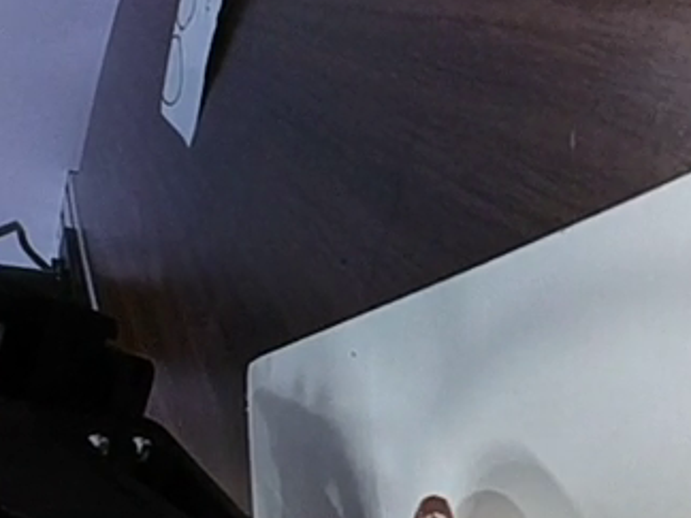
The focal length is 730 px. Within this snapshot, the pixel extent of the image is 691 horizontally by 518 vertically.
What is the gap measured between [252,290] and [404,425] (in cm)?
9.0

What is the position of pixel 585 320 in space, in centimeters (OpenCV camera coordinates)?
(3.5, 0.9, 10.2)

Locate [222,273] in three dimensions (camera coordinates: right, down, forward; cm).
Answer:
(-4.2, 0.5, 24.4)

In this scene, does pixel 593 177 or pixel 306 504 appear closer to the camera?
pixel 593 177

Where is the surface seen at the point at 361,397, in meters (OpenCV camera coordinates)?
(0.003, 0.030, 0.154)

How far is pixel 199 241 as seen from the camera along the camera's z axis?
27.1 cm

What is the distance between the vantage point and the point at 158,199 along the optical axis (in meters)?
0.34

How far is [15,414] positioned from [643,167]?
0.405 feet

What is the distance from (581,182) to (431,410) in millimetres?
52

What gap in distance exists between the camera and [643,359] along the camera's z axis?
0.302ft

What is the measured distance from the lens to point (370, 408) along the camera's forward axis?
5.95 inches

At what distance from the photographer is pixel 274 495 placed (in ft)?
0.62

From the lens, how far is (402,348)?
143mm

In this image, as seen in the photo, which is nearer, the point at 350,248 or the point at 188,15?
the point at 350,248

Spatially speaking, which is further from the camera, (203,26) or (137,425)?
(203,26)

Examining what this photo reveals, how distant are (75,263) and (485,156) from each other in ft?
1.57

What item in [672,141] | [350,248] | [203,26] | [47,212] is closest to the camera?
[672,141]

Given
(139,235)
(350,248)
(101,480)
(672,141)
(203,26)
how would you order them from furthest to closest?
1. (139,235)
2. (203,26)
3. (350,248)
4. (101,480)
5. (672,141)

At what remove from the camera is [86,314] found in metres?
0.17

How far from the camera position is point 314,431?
0.17 m

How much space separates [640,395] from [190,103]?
25.0 centimetres

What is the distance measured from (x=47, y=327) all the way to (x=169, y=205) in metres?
0.16

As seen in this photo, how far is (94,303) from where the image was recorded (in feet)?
1.55
